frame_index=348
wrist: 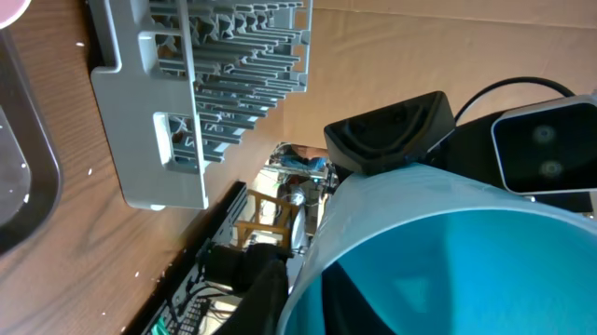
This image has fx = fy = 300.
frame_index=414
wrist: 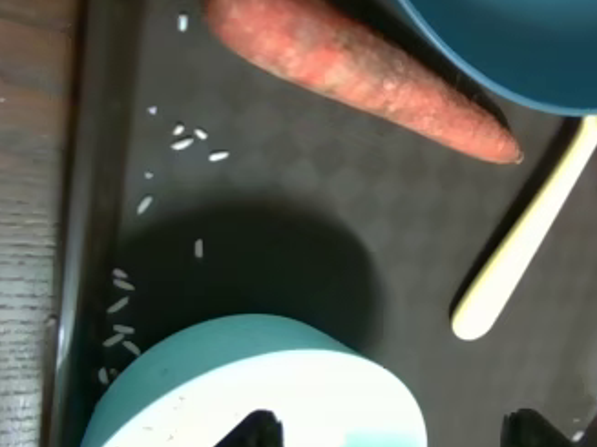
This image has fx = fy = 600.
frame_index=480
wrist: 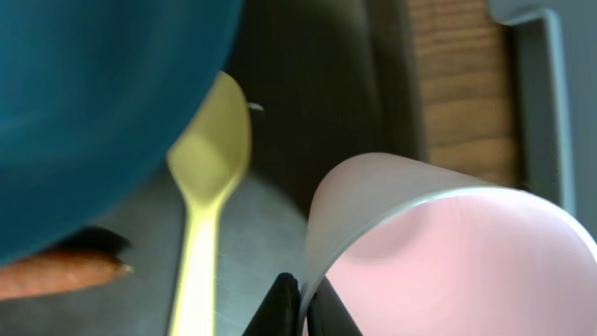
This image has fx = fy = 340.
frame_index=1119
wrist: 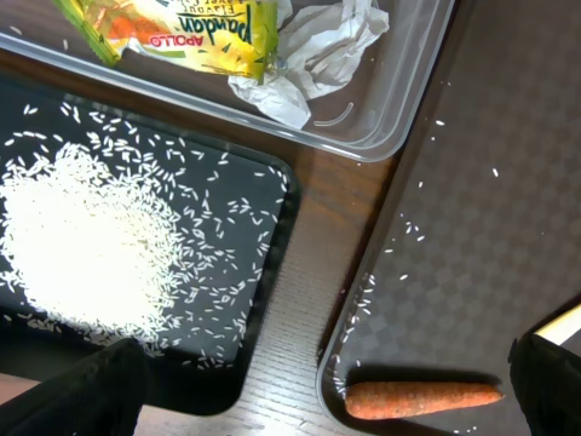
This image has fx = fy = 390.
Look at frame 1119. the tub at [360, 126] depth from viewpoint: 280 mm
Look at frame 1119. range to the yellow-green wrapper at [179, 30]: 229 mm
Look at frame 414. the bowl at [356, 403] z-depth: 226 mm
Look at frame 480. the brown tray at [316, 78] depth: 163 mm
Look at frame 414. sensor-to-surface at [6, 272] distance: 187 mm
